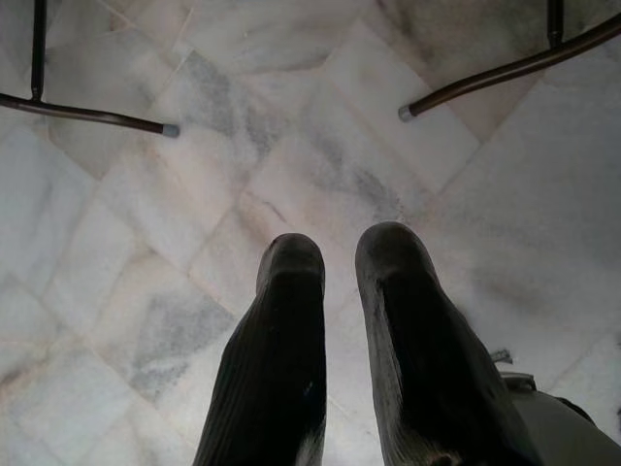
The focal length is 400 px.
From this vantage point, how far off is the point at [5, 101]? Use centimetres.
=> 68.1 centimetres
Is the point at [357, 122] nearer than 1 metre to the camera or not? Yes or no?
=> yes
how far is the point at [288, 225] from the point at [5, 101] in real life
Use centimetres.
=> 53.9 centimetres
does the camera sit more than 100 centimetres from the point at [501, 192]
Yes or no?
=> no
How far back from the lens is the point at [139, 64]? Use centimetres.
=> 81.6 centimetres
